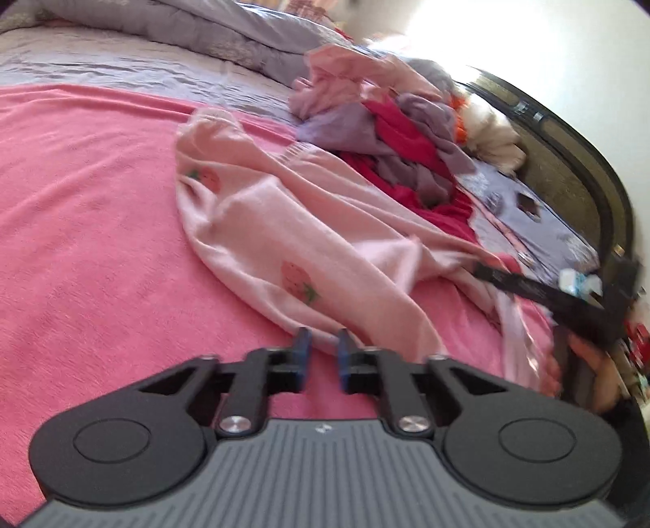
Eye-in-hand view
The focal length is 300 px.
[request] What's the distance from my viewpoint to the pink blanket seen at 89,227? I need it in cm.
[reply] I'd say 15.2 cm.
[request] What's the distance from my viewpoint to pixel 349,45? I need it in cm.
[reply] I'd say 87.3 cm.
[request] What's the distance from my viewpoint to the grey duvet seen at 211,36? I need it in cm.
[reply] I'd say 63.2 cm.
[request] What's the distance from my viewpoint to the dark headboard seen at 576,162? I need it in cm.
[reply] I'd say 88.6 cm.
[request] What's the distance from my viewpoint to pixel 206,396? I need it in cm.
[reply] I'd say 7.5 cm.
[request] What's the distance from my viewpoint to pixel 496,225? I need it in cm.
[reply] I'd say 84.1 cm.
